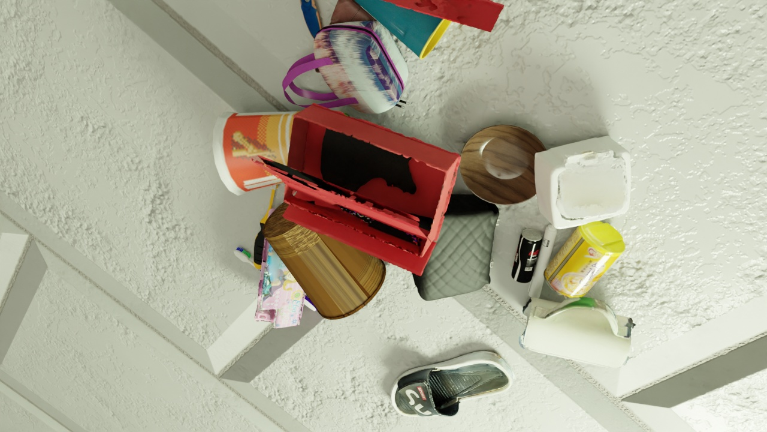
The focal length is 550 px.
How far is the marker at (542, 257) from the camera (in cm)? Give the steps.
Edge pixels: (552, 225), (533, 299)
Physical size parallel to the image plane: about 11.5 cm
Size in pixels = sqrt((552 - 533)^2 + (299 - 225)^2) = 76 px
Depth = focal length * physical size / size in pixels = 550 * 11.5 / 76 = 83.2 cm
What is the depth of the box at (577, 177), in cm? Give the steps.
Edge pixels: (534, 182), (631, 182)
Physical size parallel to the image plane: about 12.0 cm
Size in pixels = 631 - 534 = 97 px
Depth = focal length * physical size / size in pixels = 550 * 12.0 / 97 = 68.0 cm
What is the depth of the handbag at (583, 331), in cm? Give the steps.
Edge pixels: (527, 317), (631, 341)
Physical size parallel to the image plane: about 15.2 cm
Size in pixels = sqrt((631 - 527)^2 + (341 - 317)^2) = 107 px
Depth = focal length * physical size / size in pixels = 550 * 15.2 / 107 = 78.1 cm
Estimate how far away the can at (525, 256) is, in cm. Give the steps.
Edge pixels: (533, 228), (520, 282)
Physical size parallel to the image plane: about 8.3 cm
Size in pixels = sqrt((533 - 520)^2 + (282 - 228)^2) = 56 px
Depth = focal length * physical size / size in pixels = 550 * 8.3 / 56 = 81.5 cm
